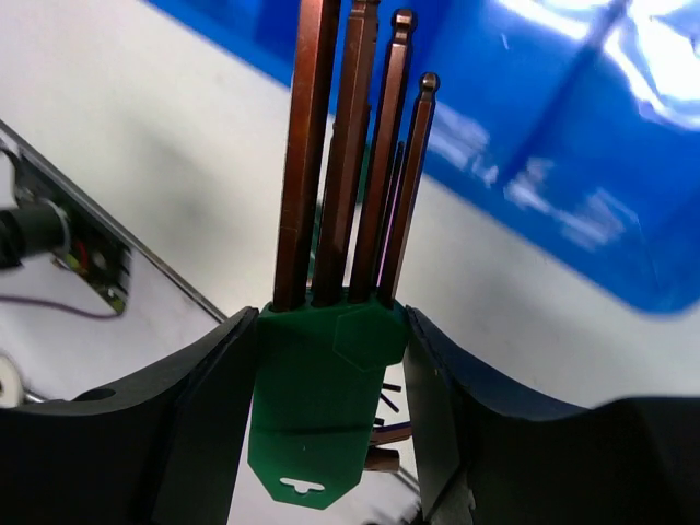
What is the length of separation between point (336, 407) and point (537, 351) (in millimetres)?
185

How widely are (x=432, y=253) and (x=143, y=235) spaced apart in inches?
12.77

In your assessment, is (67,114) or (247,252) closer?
(247,252)

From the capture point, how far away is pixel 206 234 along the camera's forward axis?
16.02 inches

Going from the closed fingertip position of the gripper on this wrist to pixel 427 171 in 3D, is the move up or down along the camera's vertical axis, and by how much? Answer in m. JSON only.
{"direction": "up", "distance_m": 0.060}

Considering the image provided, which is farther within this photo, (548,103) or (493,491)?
(548,103)

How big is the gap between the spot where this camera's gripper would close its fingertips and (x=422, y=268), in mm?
164

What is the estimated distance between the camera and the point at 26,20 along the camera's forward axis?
0.455 metres

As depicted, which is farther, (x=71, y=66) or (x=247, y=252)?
(x=71, y=66)

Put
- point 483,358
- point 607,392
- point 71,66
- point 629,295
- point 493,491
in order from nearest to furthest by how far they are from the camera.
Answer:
1. point 493,491
2. point 629,295
3. point 607,392
4. point 483,358
5. point 71,66

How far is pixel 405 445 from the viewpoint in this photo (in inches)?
14.02

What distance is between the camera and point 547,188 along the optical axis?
0.243m

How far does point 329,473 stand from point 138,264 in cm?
40.1

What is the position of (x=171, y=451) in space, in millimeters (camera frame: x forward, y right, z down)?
(75, -32, 32)

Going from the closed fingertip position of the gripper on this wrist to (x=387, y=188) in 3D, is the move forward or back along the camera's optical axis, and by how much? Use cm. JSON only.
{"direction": "back", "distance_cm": 3.1}

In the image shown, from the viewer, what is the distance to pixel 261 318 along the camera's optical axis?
0.131 metres

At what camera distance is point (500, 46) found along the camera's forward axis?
0.770 feet

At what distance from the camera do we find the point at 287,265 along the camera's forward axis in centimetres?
12.5

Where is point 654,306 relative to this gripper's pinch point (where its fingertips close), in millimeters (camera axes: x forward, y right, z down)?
(14, 124, -2)

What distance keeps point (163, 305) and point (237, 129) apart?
0.747ft

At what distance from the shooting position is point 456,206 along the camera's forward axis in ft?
0.909

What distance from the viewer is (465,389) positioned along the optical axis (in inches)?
3.07

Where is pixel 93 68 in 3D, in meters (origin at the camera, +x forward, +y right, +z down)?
(0.421, -0.256, -0.200)

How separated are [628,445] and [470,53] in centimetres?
25.3

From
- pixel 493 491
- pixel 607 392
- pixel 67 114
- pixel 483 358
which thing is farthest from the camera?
pixel 67 114

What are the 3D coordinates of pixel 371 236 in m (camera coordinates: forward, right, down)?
(0.124, 0.006, -0.009)

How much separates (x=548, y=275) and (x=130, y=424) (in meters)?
0.251
